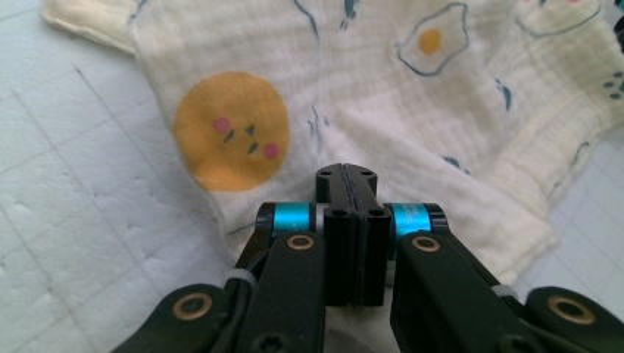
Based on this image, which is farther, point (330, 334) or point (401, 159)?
point (401, 159)

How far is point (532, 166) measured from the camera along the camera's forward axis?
12.5 cm

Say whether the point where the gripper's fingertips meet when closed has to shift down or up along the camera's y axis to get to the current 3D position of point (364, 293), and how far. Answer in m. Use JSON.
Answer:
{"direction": "down", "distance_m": 0.021}

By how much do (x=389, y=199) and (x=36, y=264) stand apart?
0.105 metres

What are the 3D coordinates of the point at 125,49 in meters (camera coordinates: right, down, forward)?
(-0.071, -0.049, 0.121)

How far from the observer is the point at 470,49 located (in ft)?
0.422

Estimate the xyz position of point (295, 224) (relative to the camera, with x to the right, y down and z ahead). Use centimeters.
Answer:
(-0.4, 1.2, 7.8)

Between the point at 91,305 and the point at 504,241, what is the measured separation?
0.409 ft

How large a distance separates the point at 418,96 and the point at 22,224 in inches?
5.46

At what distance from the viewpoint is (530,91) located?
147 mm

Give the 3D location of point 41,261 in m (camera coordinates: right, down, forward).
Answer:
(-0.077, 0.024, 0.090)

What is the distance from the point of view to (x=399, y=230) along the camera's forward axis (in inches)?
3.08

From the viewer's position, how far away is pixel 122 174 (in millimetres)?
104

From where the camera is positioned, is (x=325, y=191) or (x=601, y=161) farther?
(x=601, y=161)

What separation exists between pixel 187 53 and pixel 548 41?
167 mm

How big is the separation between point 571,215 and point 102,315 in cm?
18.2

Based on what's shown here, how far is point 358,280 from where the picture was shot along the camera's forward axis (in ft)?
0.255

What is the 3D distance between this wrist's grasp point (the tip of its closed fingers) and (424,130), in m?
0.041

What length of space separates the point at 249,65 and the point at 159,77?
23 mm

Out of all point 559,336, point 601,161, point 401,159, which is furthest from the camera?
point 601,161

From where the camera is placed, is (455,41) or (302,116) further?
(455,41)

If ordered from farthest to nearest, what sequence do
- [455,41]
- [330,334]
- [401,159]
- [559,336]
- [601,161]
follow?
[601,161] > [455,41] > [401,159] > [330,334] > [559,336]

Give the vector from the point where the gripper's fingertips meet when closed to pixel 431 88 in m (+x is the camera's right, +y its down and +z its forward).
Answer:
(0.039, -0.043, 0.015)

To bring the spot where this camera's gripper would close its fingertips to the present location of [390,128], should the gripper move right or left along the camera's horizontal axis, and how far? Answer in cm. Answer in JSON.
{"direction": "right", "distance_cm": 1.8}

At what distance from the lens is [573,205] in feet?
0.468

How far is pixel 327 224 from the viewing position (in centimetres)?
7.5

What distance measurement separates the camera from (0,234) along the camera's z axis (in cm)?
9.0
